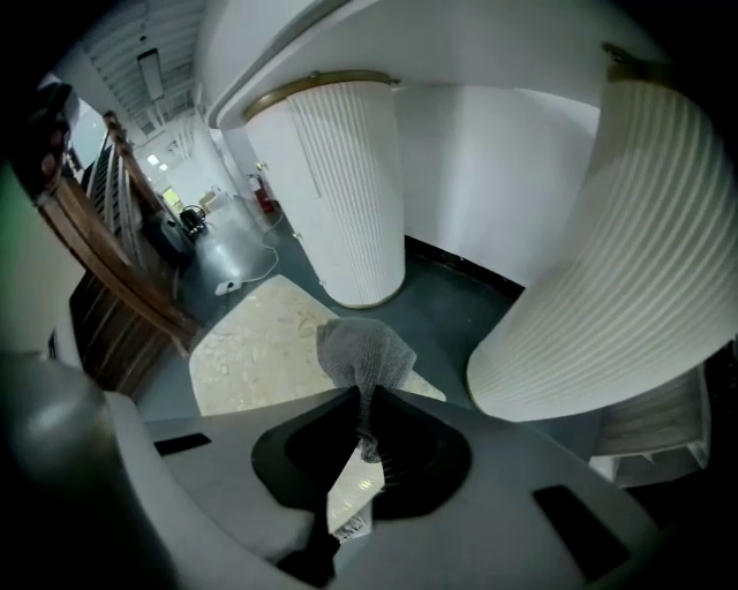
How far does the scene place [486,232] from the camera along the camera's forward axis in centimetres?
57.7

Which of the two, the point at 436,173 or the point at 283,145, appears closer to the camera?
the point at 283,145

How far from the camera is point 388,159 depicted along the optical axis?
1.179 feet

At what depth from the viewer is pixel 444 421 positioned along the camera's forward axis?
64mm

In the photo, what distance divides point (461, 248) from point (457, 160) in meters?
0.360

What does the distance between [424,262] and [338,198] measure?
61.1 centimetres

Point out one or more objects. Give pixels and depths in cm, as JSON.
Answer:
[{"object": "grey cloth", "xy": [367, 350], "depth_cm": 12.2}]

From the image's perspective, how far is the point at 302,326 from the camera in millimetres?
219

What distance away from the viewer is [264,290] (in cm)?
27.3

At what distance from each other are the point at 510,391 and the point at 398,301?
524 mm

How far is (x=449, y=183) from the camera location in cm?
54.2

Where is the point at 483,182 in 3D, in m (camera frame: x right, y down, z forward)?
(0.383, -0.396, 0.459)

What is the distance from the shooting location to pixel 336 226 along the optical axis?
0.437 m

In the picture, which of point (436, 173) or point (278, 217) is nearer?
point (436, 173)

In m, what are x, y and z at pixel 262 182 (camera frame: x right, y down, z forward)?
(-1.164, -1.282, 1.513)

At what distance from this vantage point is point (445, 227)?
0.684m

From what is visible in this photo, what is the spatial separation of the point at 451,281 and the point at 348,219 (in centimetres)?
56.8

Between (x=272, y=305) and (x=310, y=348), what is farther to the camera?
(x=272, y=305)
